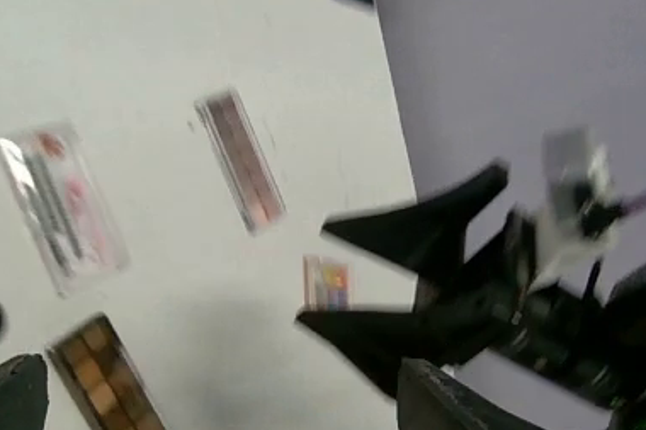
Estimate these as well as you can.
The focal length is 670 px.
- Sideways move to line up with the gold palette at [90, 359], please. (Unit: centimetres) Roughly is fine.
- Best guess: 11 centimetres left.
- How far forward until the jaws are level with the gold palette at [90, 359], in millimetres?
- 191 millimetres or so.
